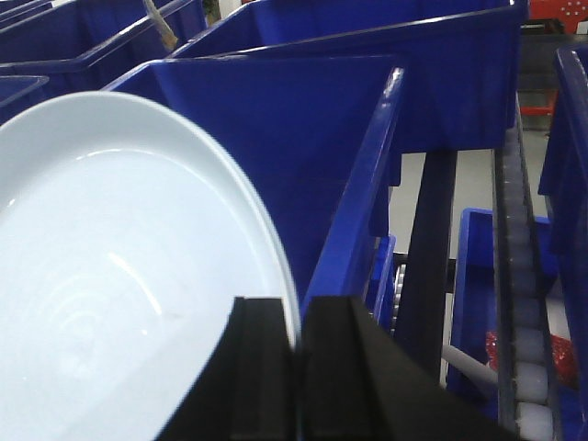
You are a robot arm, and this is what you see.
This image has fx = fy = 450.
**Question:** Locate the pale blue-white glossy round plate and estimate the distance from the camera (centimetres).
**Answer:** <118, 276>, 16.6 cm

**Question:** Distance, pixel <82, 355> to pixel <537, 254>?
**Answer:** ~45.7 cm.

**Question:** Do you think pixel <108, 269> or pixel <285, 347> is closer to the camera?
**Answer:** Pixel <285, 347>.

